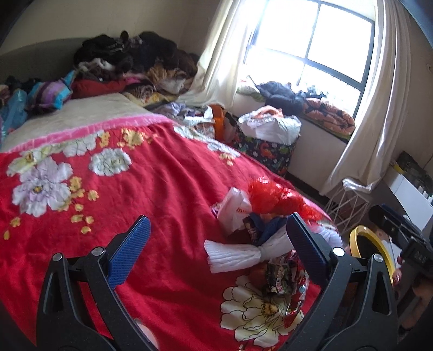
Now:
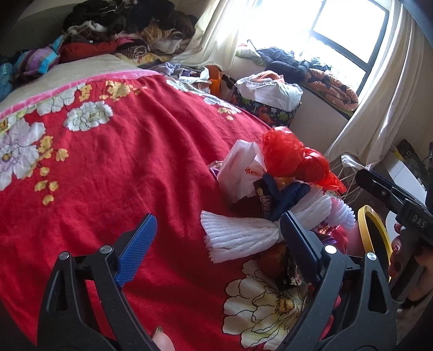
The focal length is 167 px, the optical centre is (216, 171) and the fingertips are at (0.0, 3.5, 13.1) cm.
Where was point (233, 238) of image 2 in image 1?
[225, 256]
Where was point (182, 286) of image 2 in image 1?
[191, 291]
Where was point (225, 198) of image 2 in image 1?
[222, 231]
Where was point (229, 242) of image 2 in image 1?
[222, 259]
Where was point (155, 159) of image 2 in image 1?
[170, 203]
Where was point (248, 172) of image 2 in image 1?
[239, 211]
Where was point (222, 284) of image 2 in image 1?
[220, 290]
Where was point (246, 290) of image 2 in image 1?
[238, 295]
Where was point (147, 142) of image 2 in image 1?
[162, 188]
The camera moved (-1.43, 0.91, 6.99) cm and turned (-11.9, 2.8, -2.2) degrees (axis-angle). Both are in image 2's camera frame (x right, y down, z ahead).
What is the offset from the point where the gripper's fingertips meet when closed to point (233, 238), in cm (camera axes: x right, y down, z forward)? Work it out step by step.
Same point in image 1: (225, 256)
Lens distortion: too large to triangulate
Estimated depth: about 12.1 cm
Right of the camera: about 1.3 cm
Down from the camera: about 5.2 cm
Offset = (right, down, depth) - fingertips = (1.3, 5.2, 12.1) - (0.0, 3.5, 13.1) = (1.3, 1.7, -1.0) cm
Between the fingers? maybe
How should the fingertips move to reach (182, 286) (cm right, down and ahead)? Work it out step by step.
Same point in image 1: (191, 291)
Lens distortion: too large to triangulate
Estimated depth: about 11.8 cm
Right of the camera: about -2.9 cm
Down from the camera: about 10.0 cm
Offset = (right, down, depth) - fingertips = (-2.9, 10.0, 11.8) - (0.0, 3.5, 13.1) = (-2.9, 6.5, -1.3) cm
Between the fingers? no
